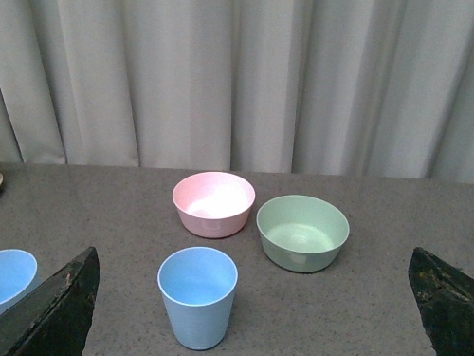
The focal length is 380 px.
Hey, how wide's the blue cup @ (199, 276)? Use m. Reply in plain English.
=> Measured across, the blue cup @ (199, 276) comes to 0.071 m.
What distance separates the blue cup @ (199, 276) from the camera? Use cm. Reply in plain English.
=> The distance from the camera to the blue cup @ (199, 276) is 41.4 cm.
